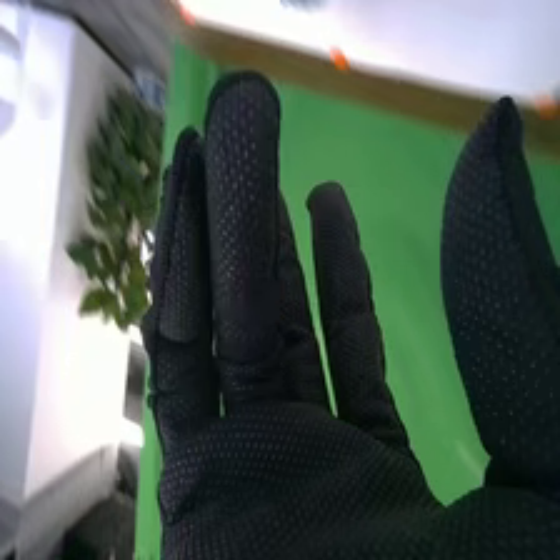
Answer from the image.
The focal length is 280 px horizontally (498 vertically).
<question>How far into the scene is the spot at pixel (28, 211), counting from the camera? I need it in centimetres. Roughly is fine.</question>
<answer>235</answer>
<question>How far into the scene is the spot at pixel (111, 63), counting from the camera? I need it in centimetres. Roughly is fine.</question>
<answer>268</answer>
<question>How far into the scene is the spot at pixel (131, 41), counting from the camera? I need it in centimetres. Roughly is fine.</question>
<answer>240</answer>
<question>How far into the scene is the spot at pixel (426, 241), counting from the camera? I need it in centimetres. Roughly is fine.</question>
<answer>104</answer>
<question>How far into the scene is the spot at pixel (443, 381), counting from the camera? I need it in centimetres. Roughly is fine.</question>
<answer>103</answer>
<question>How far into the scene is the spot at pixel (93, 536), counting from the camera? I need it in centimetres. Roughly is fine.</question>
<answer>287</answer>
